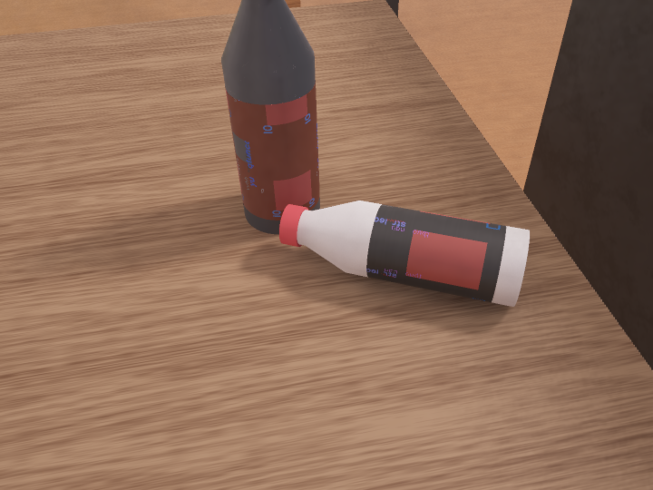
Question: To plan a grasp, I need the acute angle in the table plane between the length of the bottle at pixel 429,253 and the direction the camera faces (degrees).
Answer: 72°

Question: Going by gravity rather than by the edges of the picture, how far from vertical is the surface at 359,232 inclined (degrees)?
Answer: 50°

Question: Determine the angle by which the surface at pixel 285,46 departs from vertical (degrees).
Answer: 26°

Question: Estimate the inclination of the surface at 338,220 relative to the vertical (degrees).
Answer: 58°

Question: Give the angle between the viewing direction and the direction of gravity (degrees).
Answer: 47°

